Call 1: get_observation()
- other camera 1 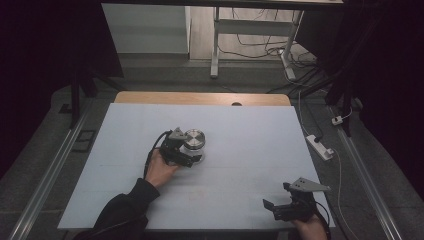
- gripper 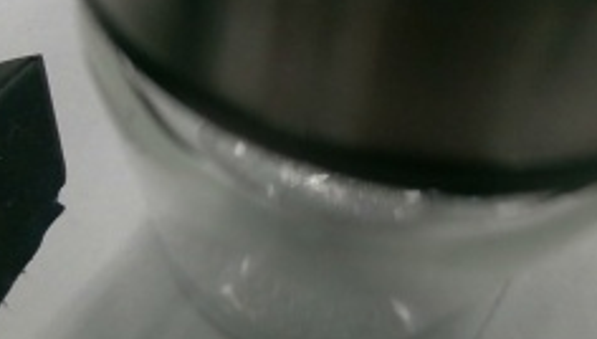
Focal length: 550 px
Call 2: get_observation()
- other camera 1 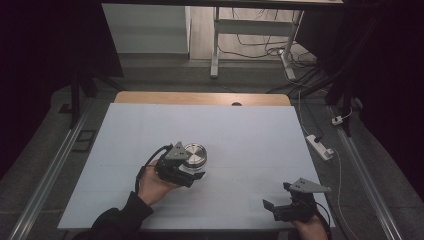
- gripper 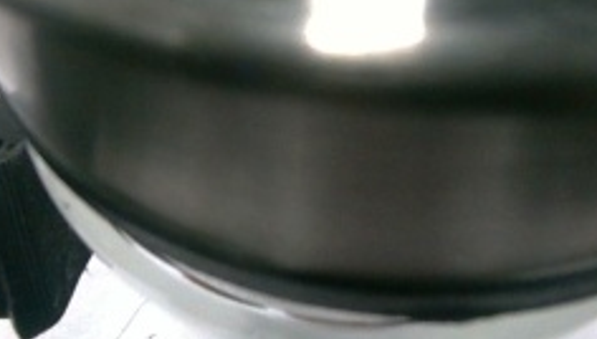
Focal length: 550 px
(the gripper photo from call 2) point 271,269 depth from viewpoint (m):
0.068
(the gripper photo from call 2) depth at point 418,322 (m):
0.070
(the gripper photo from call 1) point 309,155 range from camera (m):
0.117
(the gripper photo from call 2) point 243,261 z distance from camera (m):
0.068
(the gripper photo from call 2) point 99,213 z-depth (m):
0.076
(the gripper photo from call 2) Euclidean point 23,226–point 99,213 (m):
0.012
